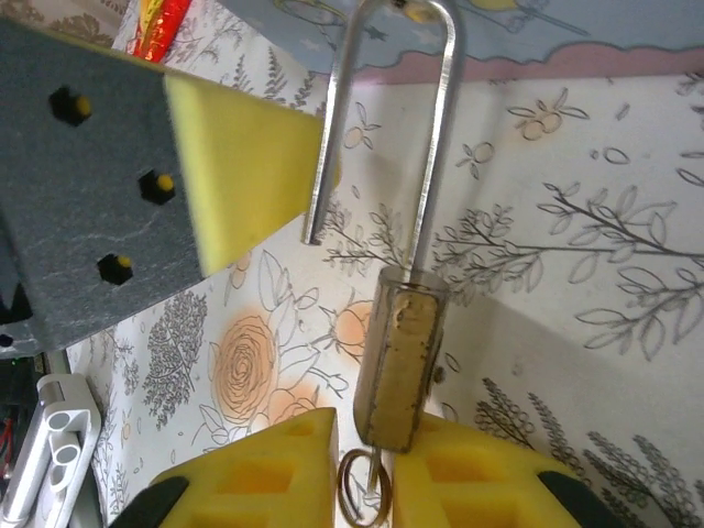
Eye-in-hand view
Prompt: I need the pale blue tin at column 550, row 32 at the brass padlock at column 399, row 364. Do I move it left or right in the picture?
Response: left

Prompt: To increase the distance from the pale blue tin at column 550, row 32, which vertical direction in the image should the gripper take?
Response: down

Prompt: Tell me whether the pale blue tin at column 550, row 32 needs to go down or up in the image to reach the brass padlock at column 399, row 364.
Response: down

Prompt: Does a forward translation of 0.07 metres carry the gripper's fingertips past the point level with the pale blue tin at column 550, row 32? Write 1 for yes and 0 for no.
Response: 1

